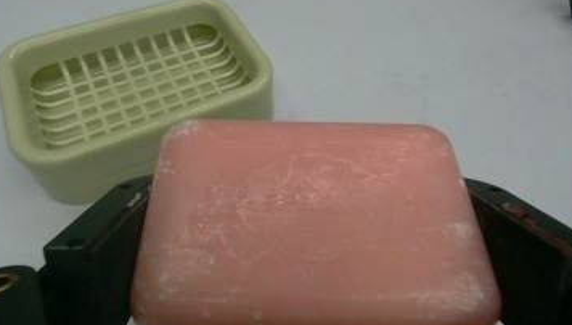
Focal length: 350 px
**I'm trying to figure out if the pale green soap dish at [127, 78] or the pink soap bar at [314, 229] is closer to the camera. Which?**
the pink soap bar

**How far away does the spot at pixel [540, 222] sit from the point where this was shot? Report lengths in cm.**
~7.1 centimetres

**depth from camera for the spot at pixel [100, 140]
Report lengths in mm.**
~141 millimetres

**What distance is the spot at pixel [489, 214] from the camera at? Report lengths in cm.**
~7.9 centimetres

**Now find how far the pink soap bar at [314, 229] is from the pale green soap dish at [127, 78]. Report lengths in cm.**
~15.4 centimetres

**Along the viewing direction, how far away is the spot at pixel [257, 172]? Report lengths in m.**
~0.079 metres

